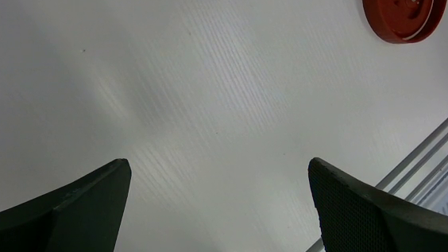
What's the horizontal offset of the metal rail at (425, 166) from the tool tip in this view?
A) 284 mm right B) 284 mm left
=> A)
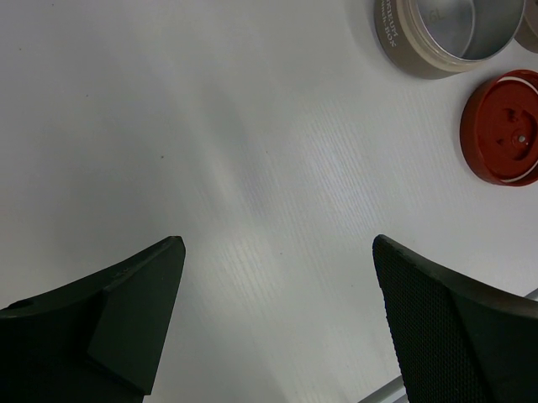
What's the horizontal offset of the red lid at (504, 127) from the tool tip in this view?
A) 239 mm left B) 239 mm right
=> B)
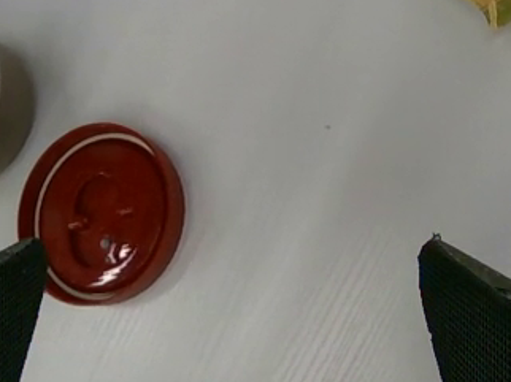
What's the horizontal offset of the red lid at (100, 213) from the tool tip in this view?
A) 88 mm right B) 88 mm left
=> B)
